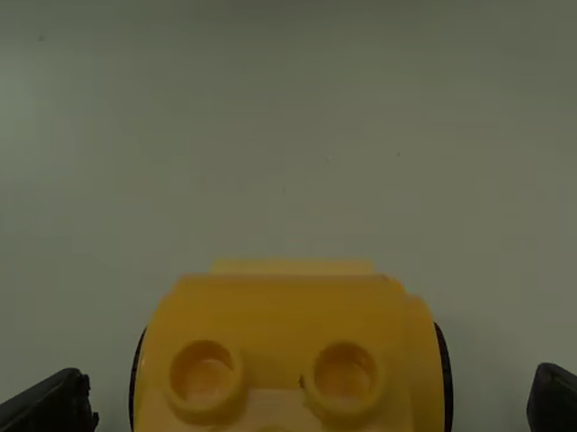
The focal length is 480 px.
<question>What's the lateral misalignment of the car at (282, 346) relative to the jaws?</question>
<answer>Roughly 0.4 centimetres to the left.</answer>
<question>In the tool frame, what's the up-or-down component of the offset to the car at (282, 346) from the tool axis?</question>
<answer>The car at (282, 346) is 2.7 centimetres up.</answer>
